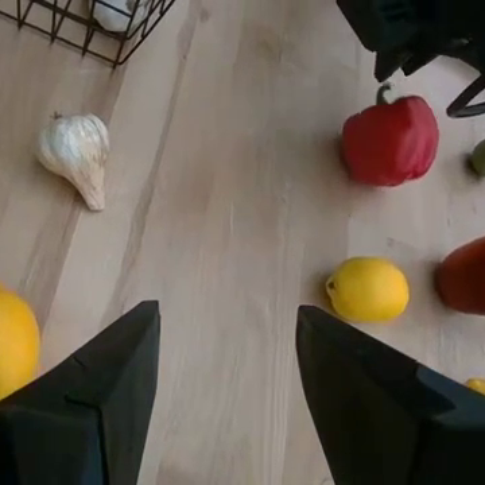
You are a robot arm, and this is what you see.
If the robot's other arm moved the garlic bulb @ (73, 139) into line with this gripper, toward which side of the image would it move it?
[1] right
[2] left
1
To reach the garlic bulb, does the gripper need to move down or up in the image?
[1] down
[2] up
2
